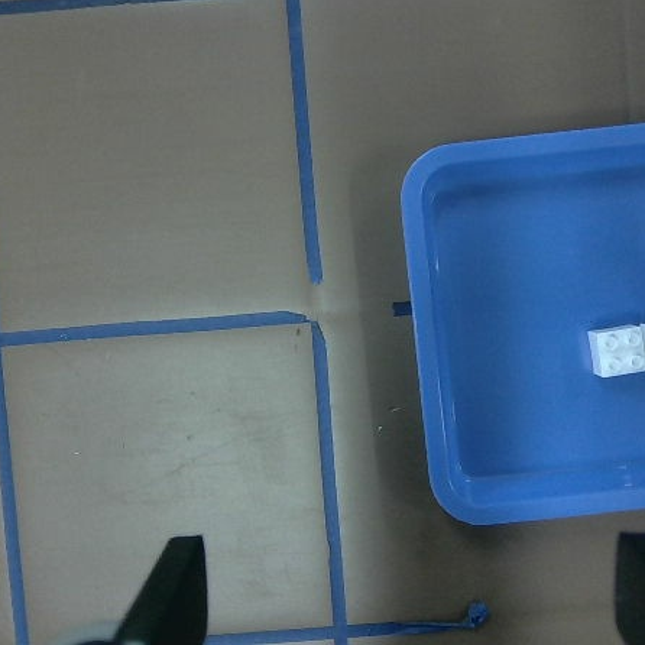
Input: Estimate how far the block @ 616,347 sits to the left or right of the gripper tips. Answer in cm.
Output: 16.7 cm to the right
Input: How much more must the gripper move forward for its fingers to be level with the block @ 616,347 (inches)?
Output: 12.4 in
